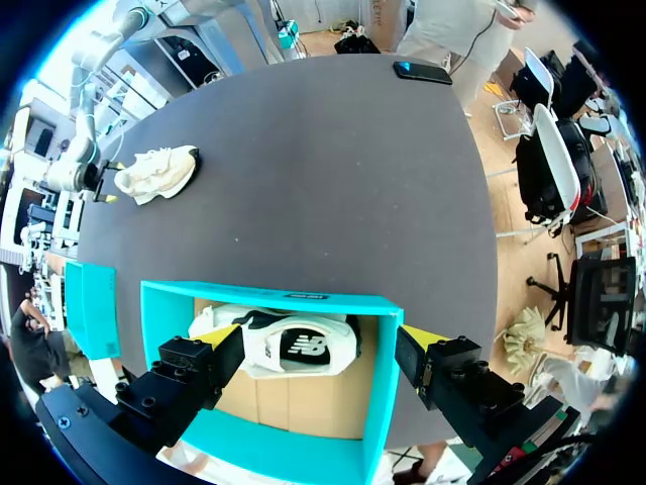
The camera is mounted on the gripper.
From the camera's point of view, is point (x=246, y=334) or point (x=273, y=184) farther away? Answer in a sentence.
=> Between point (x=273, y=184) and point (x=246, y=334), the more distant from the lens is point (x=273, y=184).
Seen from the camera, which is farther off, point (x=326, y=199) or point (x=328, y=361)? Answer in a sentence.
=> Between point (x=326, y=199) and point (x=328, y=361), the one lying at greater depth is point (x=326, y=199).
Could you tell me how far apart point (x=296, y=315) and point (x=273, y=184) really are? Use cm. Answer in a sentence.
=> Taking depth into account, point (x=296, y=315) and point (x=273, y=184) are 24.6 cm apart.
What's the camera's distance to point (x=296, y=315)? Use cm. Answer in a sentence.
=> The distance between the lens and point (x=296, y=315) is 27.6 cm.
